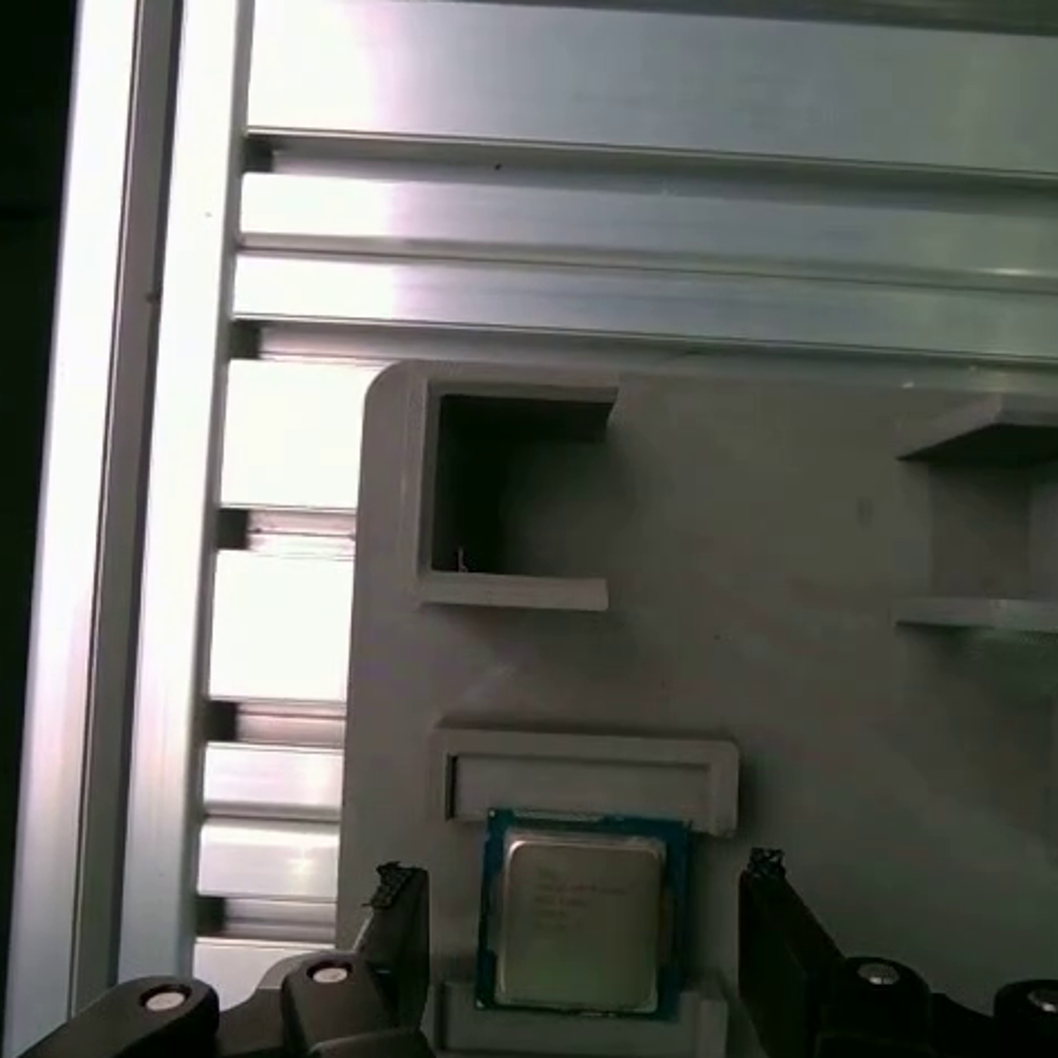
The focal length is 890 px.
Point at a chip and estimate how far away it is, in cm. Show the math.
Position in the image: (582, 929)
Edge pixels: (484, 907), (680, 920)
Apparent size = sqrt((680 - 484)^2 + (920 - 907)^2) = 196 px
True size ≈ 3.6 cm
Distance from the camera = focal length * true size / apparent size = 890 * 3.6 / 196 = 16.3 cm
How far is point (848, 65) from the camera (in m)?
0.188
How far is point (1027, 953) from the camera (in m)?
0.175
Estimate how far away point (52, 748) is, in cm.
18.1
